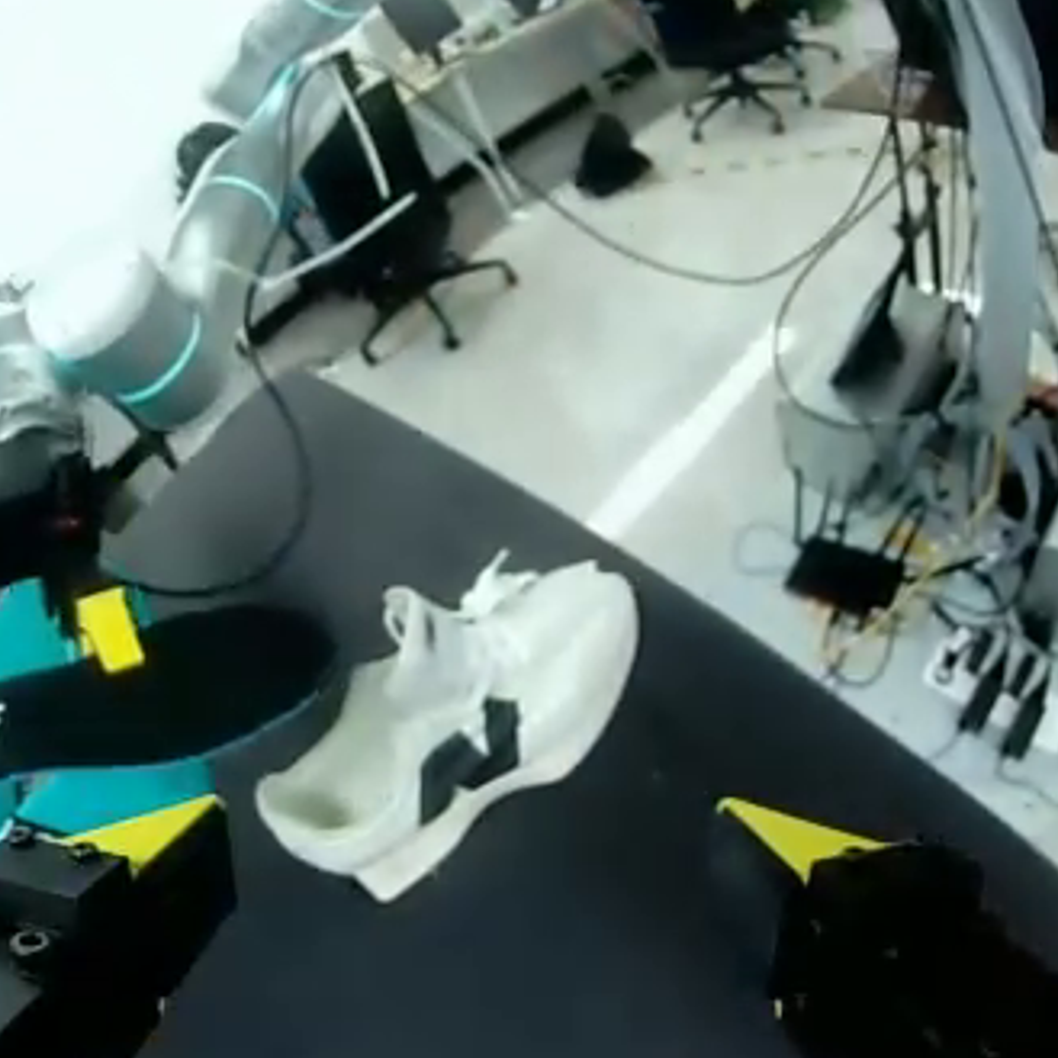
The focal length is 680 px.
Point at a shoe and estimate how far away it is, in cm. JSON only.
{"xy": [448, 725], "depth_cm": 39.9}
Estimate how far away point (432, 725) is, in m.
0.398
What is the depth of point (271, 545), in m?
0.765
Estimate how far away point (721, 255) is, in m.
2.000
